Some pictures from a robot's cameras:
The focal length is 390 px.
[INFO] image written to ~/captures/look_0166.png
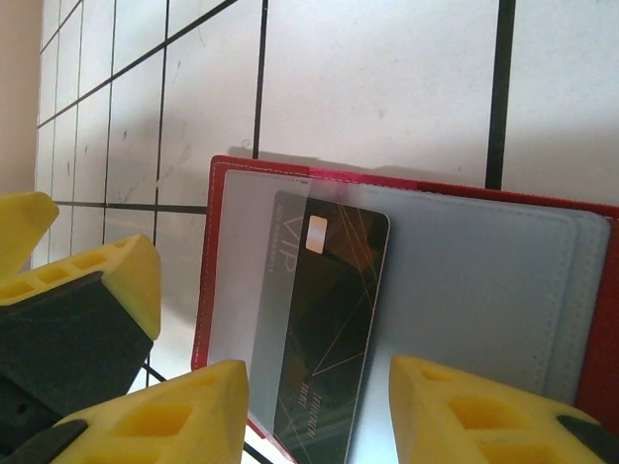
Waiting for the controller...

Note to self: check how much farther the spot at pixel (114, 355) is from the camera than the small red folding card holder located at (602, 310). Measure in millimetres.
58 mm
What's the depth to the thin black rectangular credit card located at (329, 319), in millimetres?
118 mm
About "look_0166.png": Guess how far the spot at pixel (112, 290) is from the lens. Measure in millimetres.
126 mm
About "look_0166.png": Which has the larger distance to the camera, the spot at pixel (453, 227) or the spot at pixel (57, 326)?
the spot at pixel (57, 326)
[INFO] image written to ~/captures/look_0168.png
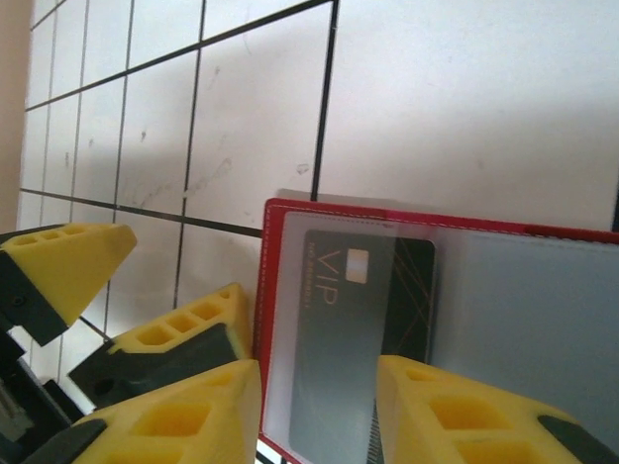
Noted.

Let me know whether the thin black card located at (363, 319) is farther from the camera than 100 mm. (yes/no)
yes
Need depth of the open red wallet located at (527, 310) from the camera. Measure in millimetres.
103 mm
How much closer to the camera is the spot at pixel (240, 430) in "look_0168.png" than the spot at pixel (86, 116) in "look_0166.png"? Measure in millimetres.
285 mm
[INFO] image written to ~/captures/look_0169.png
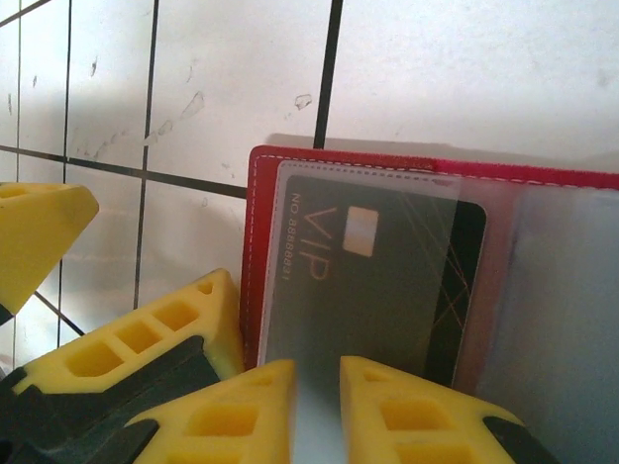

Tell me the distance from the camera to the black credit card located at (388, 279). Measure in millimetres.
90 mm
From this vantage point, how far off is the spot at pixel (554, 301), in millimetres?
73 mm
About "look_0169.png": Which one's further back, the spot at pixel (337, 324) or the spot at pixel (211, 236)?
the spot at pixel (211, 236)
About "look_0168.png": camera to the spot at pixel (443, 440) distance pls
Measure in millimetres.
57 mm
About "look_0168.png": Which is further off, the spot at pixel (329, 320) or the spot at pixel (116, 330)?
the spot at pixel (116, 330)
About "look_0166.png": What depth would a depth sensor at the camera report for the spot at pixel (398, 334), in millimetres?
103 mm
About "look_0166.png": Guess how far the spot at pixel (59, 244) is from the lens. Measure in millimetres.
419 mm
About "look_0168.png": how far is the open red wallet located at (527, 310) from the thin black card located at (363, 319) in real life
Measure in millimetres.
51 mm
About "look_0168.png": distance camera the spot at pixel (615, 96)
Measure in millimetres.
95 mm
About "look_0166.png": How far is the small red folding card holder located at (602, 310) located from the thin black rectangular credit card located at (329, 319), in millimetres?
68 mm
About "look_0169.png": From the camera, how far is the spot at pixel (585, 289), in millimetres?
70 mm
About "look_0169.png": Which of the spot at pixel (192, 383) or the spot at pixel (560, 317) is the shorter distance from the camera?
the spot at pixel (560, 317)
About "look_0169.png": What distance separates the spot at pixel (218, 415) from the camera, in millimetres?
71 mm
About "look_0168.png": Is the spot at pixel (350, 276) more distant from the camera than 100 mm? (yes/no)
yes
